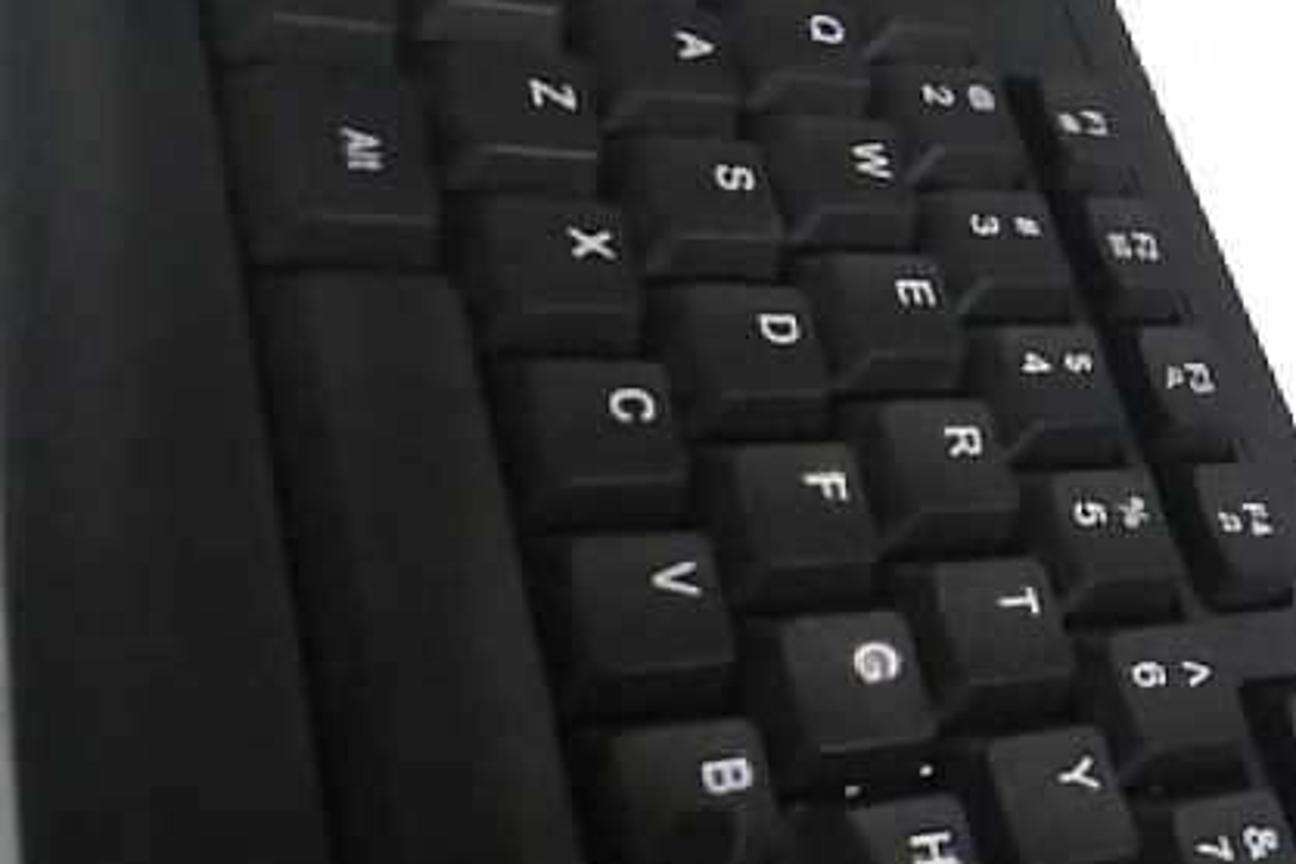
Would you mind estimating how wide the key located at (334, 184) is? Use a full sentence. From the image, the width of the key located at (334, 184) is estimated at 1.8 cm.
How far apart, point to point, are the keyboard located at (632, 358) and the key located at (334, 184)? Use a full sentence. The keyboard located at (632, 358) and the key located at (334, 184) sit about 3.3 cm from each other.
